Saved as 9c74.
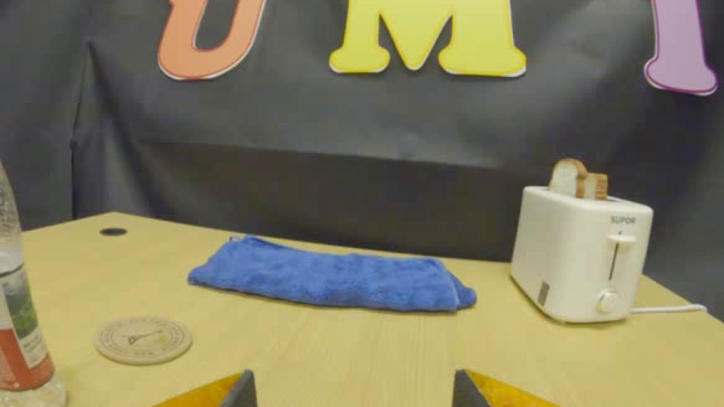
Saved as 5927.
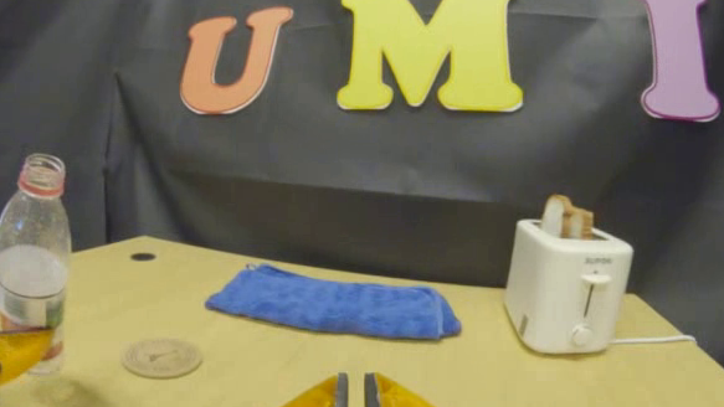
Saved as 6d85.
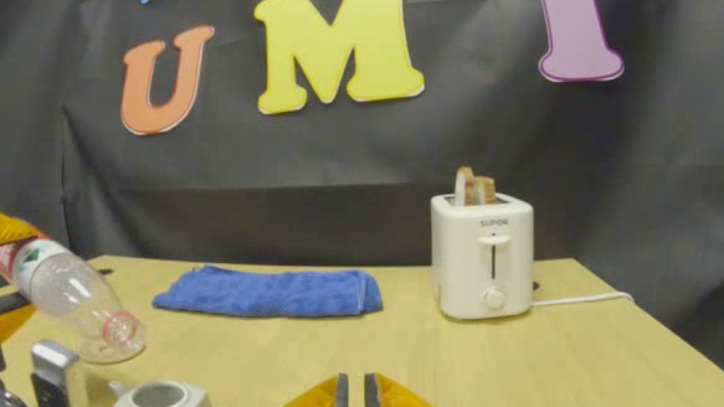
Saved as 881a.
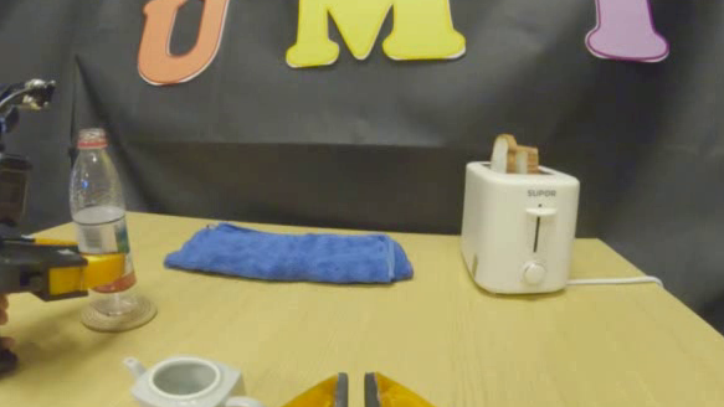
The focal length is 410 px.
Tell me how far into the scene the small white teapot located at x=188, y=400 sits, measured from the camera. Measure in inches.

7

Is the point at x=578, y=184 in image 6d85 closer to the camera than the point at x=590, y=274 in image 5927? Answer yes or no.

No

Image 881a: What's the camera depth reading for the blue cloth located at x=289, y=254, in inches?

23

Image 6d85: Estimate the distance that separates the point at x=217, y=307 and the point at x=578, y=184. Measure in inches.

26

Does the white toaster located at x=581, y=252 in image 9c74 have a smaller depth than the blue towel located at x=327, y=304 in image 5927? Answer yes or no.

Yes

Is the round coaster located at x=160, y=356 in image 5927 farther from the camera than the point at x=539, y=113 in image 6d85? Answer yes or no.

No

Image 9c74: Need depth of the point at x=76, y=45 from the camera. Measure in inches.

40

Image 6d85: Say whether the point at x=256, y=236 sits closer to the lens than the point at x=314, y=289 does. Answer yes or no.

No

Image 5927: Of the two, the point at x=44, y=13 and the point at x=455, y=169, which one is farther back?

point at x=44, y=13

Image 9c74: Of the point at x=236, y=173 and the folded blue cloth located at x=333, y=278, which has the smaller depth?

folded blue cloth located at x=333, y=278

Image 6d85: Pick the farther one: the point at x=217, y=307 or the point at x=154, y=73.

point at x=154, y=73

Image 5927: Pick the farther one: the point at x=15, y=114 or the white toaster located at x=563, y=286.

point at x=15, y=114

